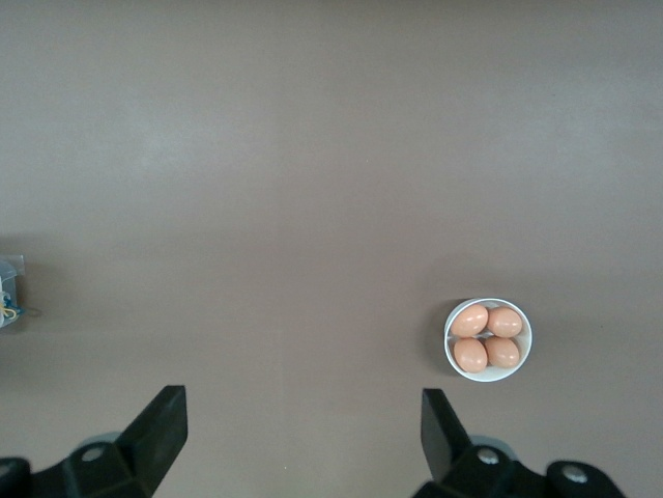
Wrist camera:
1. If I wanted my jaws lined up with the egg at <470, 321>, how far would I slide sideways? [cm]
Right: 19.9 centimeters
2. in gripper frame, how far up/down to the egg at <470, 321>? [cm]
Down: 7.8 centimeters
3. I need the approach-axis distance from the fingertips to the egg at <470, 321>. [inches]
About 14.5 inches
